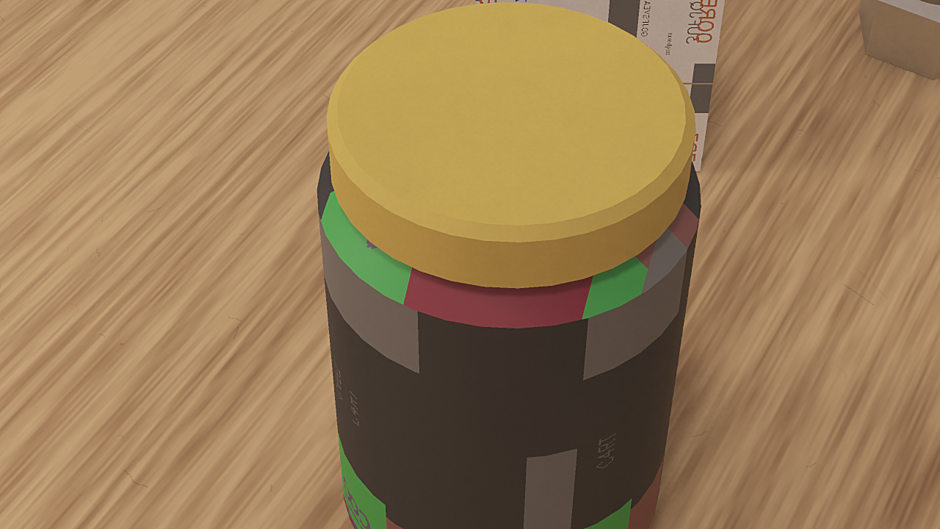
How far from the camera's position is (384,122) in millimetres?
280

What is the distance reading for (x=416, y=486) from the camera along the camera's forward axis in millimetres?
312

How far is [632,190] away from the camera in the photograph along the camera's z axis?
26.7 cm

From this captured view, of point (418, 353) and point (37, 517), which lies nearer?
point (418, 353)

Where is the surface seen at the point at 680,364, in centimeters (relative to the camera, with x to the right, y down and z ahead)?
(5.3, 2.5, 39.2)

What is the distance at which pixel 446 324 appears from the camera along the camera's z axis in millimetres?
274

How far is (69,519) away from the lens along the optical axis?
0.358 metres

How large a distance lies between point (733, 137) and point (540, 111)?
0.184 metres

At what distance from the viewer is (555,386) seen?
28.4cm

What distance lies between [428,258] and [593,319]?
0.031 metres

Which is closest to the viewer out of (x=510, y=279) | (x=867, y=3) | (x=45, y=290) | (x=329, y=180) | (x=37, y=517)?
(x=510, y=279)

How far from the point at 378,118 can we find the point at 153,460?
0.130 metres

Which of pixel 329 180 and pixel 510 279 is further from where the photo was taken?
pixel 329 180

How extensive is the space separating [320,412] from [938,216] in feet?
0.588

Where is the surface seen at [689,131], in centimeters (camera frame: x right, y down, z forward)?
(3.9, -2.4, 28.0)

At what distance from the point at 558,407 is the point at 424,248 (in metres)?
0.043

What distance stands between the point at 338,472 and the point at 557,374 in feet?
0.335

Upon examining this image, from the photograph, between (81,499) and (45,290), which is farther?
(45,290)

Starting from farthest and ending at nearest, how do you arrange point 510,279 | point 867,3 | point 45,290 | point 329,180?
1. point 867,3
2. point 45,290
3. point 329,180
4. point 510,279

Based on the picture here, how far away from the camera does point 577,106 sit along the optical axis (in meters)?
0.283

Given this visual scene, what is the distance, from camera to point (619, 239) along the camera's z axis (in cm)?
26.8

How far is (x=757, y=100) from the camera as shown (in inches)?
18.34

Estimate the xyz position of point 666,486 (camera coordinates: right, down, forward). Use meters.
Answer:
(0.046, 0.052, 0.366)
